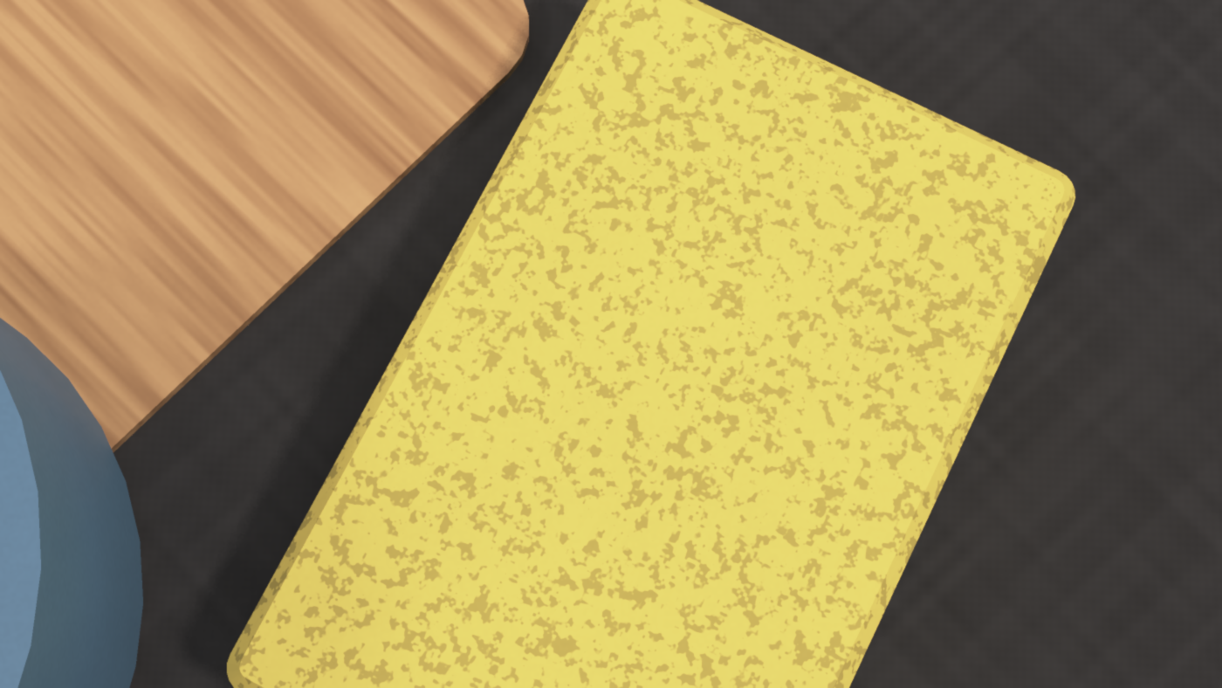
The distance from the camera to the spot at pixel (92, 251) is 26.3 centimeters.
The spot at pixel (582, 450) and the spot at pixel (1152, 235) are 9.8 centimeters apart.
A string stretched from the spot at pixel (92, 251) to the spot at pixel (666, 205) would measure 8.8 centimeters.
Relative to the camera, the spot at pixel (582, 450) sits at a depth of 23.1 centimeters.
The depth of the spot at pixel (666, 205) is 23.9 centimeters.
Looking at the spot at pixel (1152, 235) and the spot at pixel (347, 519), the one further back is the spot at pixel (1152, 235).
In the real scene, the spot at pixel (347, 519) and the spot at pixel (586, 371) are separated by 3.7 centimeters, point to point.
